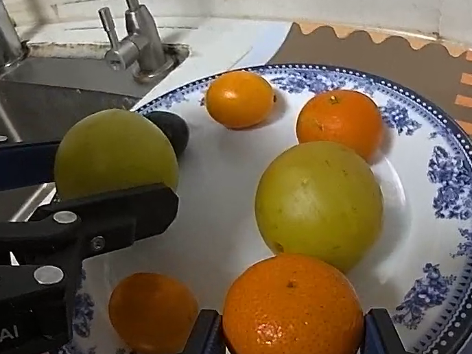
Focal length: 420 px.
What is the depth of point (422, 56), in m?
0.261
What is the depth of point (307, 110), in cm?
19.4
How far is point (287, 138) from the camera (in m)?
0.220
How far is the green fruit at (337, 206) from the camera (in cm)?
15.1
